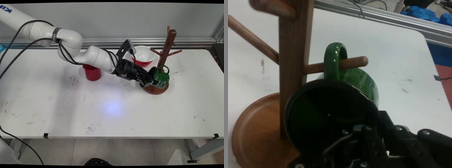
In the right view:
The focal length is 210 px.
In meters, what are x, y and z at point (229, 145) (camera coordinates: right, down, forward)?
(-0.149, 0.083, 0.289)

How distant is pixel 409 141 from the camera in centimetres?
11.6

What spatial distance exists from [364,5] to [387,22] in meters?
0.11

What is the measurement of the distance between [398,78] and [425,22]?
0.47 m

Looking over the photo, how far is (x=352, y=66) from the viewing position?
0.626 ft

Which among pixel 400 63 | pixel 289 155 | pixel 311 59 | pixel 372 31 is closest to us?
pixel 289 155

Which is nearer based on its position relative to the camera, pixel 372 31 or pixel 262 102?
pixel 262 102

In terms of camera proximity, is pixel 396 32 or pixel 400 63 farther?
pixel 396 32

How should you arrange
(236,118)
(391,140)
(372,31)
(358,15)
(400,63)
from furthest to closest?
(358,15) > (372,31) > (400,63) > (236,118) > (391,140)

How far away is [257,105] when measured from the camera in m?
0.32

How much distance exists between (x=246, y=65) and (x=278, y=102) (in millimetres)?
123

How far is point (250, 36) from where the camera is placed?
195mm

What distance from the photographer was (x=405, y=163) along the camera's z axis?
0.11 meters

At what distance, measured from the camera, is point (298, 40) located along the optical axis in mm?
175

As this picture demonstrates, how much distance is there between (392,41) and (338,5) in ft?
1.00

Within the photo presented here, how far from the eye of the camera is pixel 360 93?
0.17m

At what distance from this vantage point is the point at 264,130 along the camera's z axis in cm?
29.5

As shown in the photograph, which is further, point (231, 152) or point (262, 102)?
point (262, 102)

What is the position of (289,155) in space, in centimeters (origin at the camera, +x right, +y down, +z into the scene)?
(-6.5, 9.3, 27.9)

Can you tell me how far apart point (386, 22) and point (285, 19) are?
2.243 ft

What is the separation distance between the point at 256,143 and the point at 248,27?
1.014 feet

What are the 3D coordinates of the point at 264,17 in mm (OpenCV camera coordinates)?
(-187, -166, 533)

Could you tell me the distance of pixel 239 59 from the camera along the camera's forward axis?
1.336 feet
